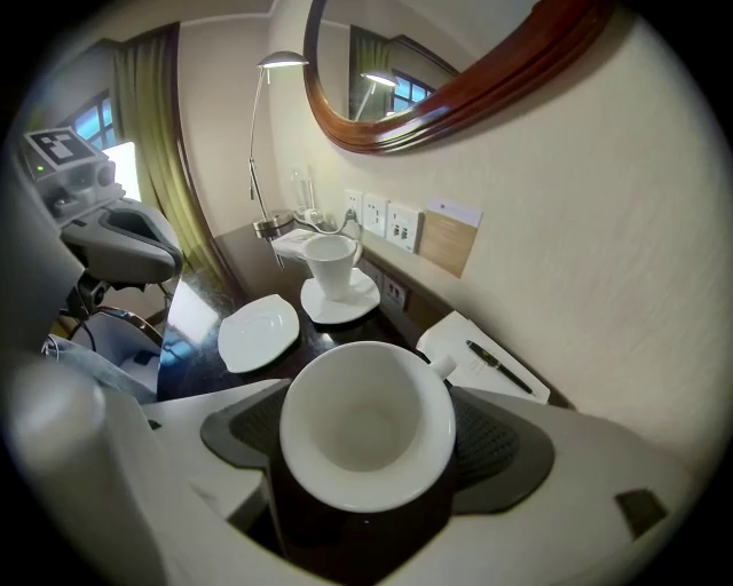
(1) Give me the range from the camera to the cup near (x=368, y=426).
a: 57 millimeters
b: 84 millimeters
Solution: b
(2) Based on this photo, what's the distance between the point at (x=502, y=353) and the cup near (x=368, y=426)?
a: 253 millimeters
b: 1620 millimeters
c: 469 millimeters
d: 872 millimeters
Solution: a
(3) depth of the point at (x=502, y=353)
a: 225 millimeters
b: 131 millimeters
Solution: a
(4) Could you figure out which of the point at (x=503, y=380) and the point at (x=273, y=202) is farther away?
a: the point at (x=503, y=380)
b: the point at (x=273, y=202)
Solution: b
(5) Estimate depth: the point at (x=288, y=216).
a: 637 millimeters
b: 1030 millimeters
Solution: a
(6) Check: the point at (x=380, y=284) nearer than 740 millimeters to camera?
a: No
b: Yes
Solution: b
